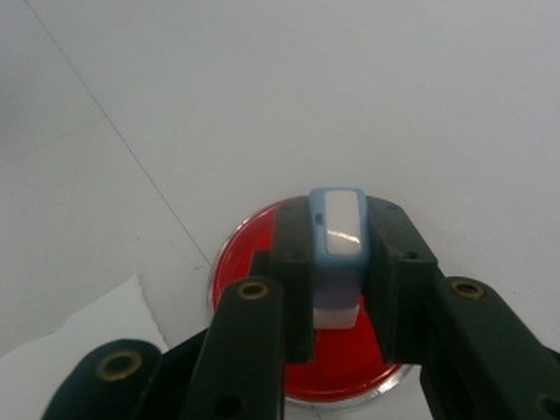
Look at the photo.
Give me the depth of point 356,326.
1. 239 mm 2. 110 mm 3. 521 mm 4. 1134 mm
2.
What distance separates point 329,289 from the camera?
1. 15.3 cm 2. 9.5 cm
2.
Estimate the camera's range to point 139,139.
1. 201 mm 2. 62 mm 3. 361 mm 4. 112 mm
1.
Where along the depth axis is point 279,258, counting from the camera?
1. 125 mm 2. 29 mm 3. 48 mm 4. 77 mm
4.
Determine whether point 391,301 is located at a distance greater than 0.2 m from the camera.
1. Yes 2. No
2.
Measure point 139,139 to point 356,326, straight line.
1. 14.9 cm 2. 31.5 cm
1.
